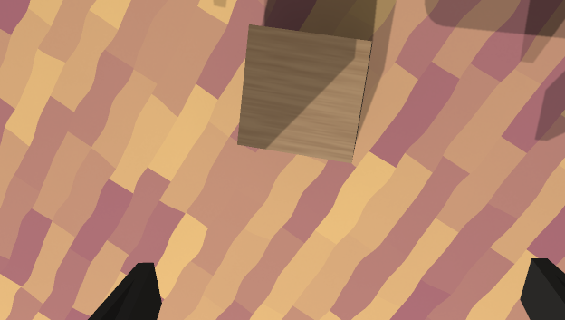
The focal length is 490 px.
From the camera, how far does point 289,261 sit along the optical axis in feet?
0.620

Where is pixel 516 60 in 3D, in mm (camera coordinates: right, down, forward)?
(77, -33, 159)

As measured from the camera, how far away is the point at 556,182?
0.164m

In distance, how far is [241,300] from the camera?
196 millimetres

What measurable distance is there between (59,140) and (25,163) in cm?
1.9

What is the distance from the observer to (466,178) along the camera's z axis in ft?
0.557

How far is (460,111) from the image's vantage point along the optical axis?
165 mm

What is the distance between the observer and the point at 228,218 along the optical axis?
0.190 meters

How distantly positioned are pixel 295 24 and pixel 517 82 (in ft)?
0.251

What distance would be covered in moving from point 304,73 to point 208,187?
2.75 inches

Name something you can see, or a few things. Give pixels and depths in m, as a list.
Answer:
- cube (302, 92): 0.139 m

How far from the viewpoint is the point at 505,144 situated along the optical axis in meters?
0.165

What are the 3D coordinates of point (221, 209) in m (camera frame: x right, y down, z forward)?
(-0.023, 0.019, 0.189)

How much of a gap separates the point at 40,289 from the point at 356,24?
0.171 metres

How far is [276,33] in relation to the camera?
0.450 feet
